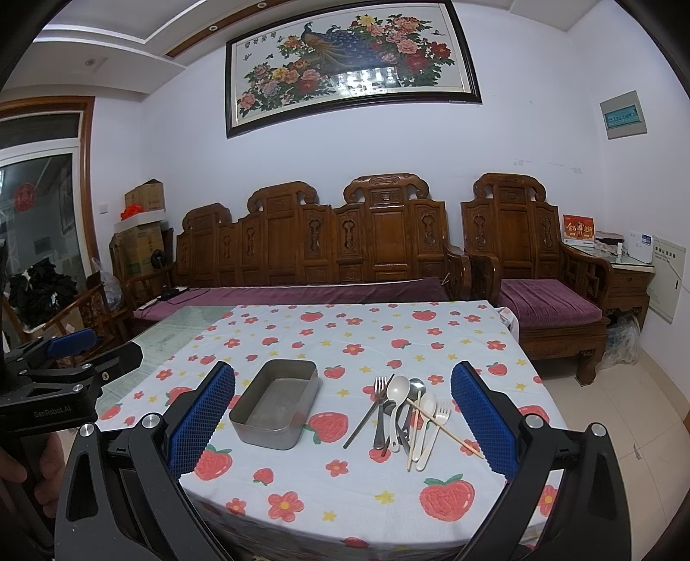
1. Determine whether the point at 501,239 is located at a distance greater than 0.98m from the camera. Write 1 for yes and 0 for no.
1
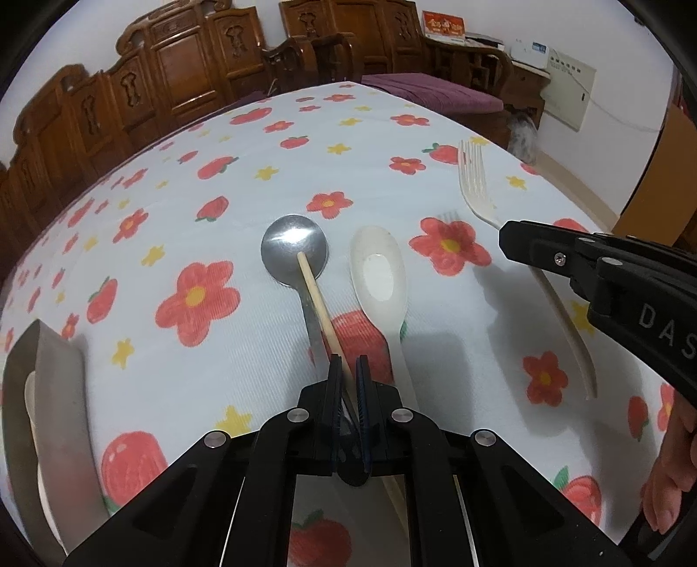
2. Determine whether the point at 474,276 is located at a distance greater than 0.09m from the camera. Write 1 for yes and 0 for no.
1
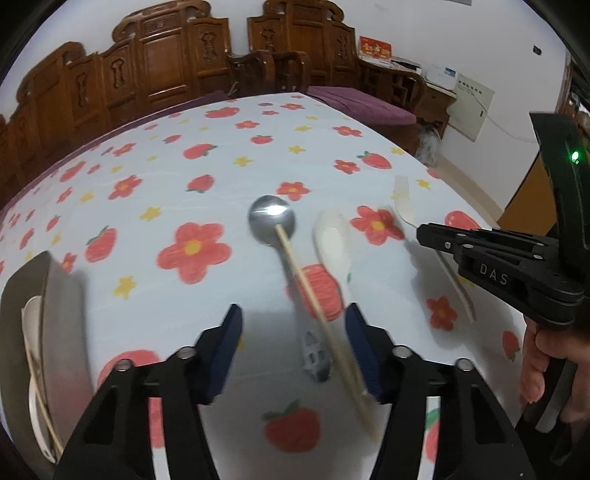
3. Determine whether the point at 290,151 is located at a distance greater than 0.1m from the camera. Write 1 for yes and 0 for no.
1
